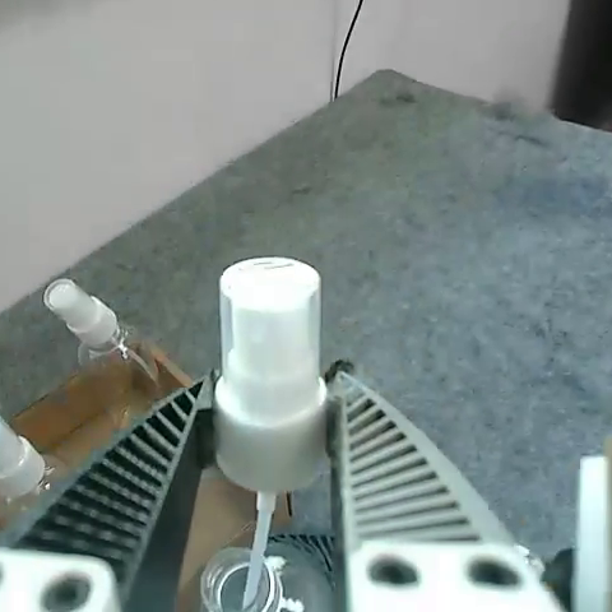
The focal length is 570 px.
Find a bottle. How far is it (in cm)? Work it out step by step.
Position in the image: (115, 360)
Edges: (78, 360), (133, 330)
Size in the image = sqrt((133 - 78)**2 + (360 - 330)**2) = 63 px
True size ~ 3.5 cm
Depth = focal length * true size / size in the image = 570 * 3.5 / 63 = 31.7 cm
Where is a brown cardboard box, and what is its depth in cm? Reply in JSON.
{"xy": [70, 432], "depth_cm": 39.4}
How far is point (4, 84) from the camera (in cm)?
42.3
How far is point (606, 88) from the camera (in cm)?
118.4
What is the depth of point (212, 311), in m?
0.461
